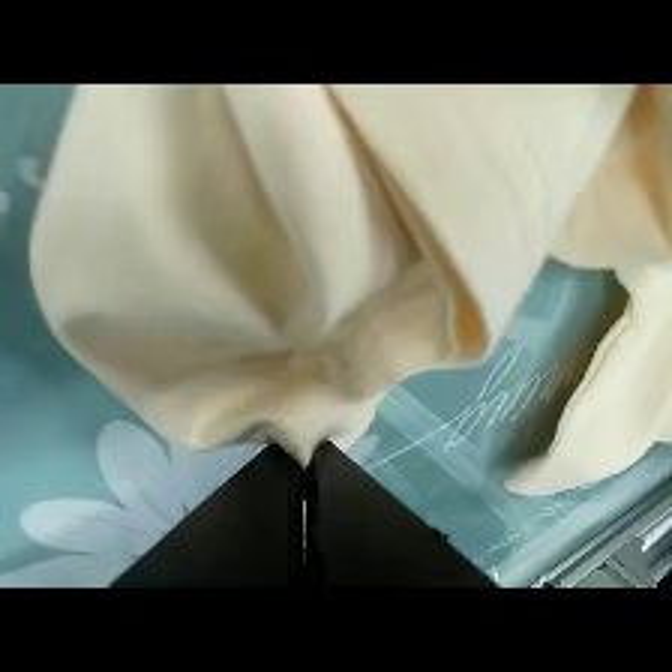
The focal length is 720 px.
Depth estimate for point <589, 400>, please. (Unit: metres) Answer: Roughly 0.265 metres.
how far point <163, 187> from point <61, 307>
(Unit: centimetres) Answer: 2.7 centimetres
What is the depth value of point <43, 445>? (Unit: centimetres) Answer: Point <43, 445> sits about 13.9 centimetres away.
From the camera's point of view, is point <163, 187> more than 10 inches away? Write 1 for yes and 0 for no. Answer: 0
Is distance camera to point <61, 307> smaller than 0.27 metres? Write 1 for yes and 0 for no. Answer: 1
